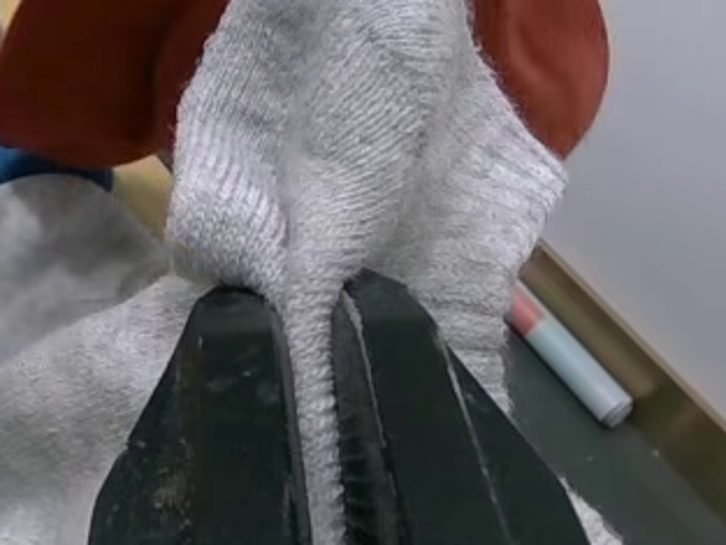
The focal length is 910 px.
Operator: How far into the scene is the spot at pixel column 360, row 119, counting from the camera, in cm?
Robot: 9.6 cm
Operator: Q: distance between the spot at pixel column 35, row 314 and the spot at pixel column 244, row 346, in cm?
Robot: 22.4 cm
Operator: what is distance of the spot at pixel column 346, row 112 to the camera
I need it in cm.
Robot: 9.7 cm
